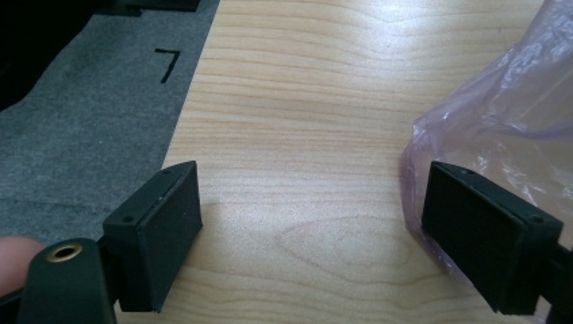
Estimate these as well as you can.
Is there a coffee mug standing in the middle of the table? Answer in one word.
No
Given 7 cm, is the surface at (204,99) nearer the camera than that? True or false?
False
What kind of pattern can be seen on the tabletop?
The tabletop has a light wood-grain pattern.
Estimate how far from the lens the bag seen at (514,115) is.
About 11.0 cm
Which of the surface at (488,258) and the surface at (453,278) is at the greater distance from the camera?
The surface at (453,278)
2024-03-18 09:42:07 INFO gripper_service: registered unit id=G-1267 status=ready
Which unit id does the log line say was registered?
The registered unit id is G-1267.
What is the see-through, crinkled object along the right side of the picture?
It is a pale purple plastic bag.
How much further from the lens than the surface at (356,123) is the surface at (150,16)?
About 103.7 cm
